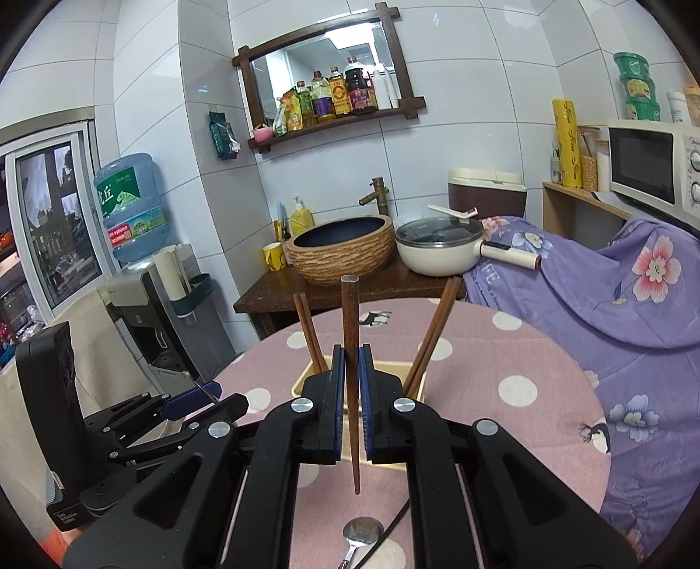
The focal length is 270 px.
1. Tell me the distance between the camera and the spot at pixel x=225, y=437. Tell me briefly.
The depth is 6.1 cm.
2. Using depth, how far is the spot at pixel x=370, y=147 from the spot at pixel x=225, y=437? Tell me briefly.
Approximately 115.1 cm.
3. Estimate the distance from the camera to the spot at pixel x=370, y=147. Tell me briefly.
About 103.0 cm from the camera.
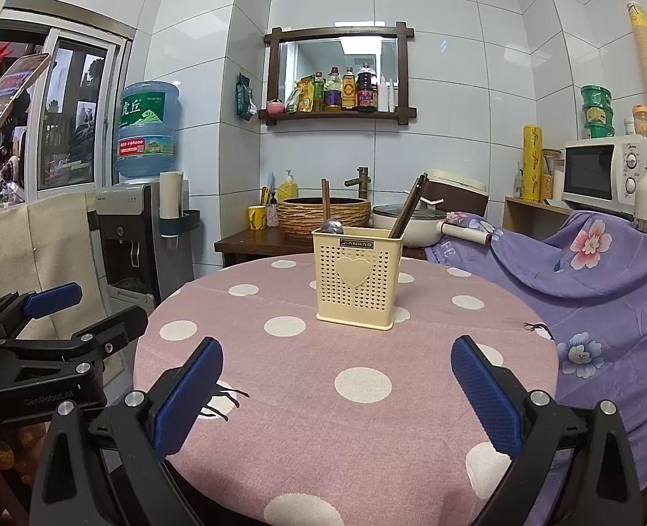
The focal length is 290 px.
4. Tell me the distance between the camera and the spot at pixel x=501, y=468. Tell me briefly.
The depth is 17.9 cm.
5. Using depth, how far is the spot at pixel x=464, y=115 from the spot at pixel x=489, y=212? Tell me briefly.
Approximately 51.6 cm.
6. Estimate the distance from the camera to the spot at pixel x=330, y=178. Tell me briefly.
About 138.5 cm from the camera.
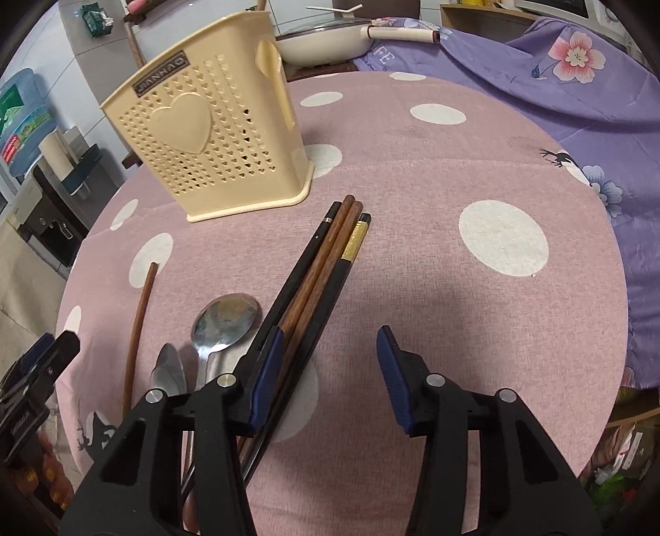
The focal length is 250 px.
7. Tell me the distance between the camera and the spot at pixel x=324, y=452. Tell me briefly.
The depth is 10.2 cm.
8. Using depth, how far is the spot at pixel x=116, y=197 from the spot at pixel x=403, y=98? Tell me briefly.
Approximately 57.1 cm.
9. Estimate the distance from the camera to the spot at pixel x=116, y=197. Tell me briefly.
About 37.9 cm from the camera.
